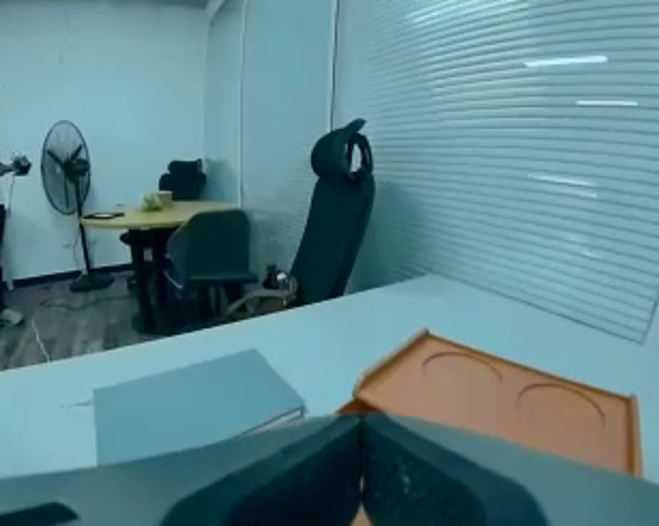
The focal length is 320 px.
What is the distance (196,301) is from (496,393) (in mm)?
2406

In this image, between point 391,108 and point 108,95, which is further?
point 108,95

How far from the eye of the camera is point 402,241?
97.8 cm

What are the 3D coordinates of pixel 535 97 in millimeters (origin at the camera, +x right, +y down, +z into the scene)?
(433, -353, 561)

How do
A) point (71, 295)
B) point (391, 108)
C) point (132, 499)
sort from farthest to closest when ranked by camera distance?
point (71, 295) → point (391, 108) → point (132, 499)

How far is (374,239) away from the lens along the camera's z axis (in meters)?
1.092

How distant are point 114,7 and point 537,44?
3568 mm

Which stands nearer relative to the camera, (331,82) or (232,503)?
(232,503)

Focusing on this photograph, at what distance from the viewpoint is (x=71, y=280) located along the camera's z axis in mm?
2732

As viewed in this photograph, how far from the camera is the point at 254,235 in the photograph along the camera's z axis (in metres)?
2.098

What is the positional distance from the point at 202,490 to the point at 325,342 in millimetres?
466

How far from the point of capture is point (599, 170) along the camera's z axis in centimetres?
48.3

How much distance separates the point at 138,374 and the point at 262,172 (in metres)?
1.583

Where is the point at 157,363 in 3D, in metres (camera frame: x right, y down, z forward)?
(-0.247, 0.144, 0.433)

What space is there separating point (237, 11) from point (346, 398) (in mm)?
2666

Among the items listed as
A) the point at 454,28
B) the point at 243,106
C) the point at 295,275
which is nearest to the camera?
the point at 454,28

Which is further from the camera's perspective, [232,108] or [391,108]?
[232,108]

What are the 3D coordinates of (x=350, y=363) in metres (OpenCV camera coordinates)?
(0.030, 0.146, 0.456)

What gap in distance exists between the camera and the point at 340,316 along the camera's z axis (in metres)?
0.605

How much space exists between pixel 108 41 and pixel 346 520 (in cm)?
372.8

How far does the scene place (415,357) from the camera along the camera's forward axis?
343 millimetres

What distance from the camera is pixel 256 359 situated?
0.439 metres

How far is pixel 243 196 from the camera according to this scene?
2.178m
